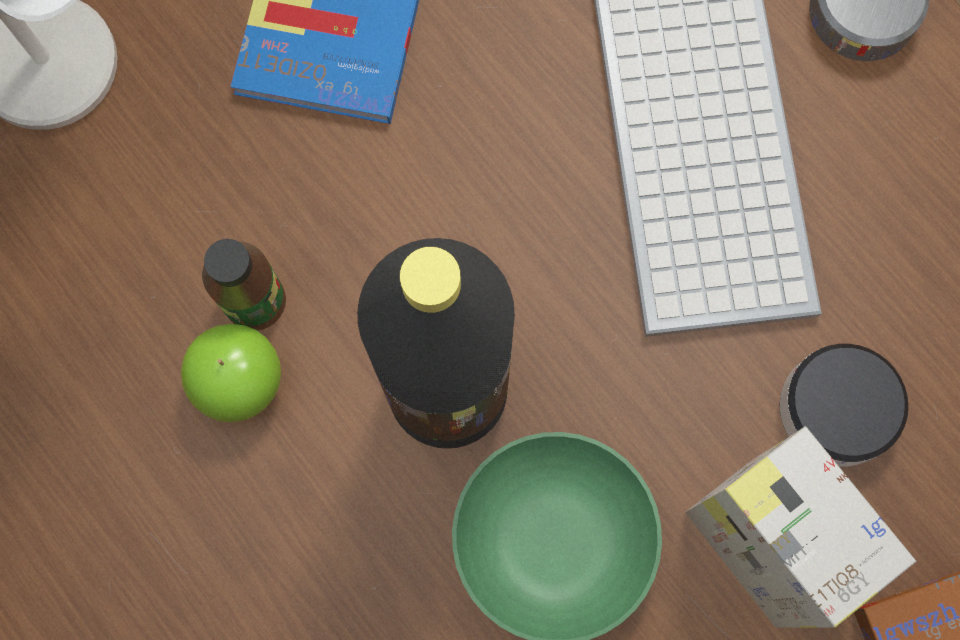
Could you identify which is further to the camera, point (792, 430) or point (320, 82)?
point (320, 82)

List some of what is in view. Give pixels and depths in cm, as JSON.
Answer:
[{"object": "bottle", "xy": [439, 339], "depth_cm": 67.1}, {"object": "box", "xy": [800, 536], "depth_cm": 75.7}]

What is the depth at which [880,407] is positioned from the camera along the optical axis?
90.0 cm

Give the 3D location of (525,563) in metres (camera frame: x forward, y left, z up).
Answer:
(0.906, -0.032, -0.172)

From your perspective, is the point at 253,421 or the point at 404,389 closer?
the point at 404,389

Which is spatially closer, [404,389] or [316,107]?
[404,389]

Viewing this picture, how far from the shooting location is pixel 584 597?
2.943 ft

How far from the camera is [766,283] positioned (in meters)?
0.943

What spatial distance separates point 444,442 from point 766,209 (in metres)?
0.298

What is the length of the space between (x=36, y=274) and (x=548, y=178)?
0.393m

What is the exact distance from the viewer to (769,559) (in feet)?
2.559

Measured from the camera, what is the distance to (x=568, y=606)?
0.895 m

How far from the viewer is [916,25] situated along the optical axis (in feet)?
3.182

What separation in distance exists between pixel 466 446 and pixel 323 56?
320 mm

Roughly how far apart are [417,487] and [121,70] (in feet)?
1.317

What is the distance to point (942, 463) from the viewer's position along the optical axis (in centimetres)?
92.5

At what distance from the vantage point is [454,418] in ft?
2.625

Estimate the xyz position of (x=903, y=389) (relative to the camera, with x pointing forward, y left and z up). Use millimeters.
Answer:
(904, -299, -49)
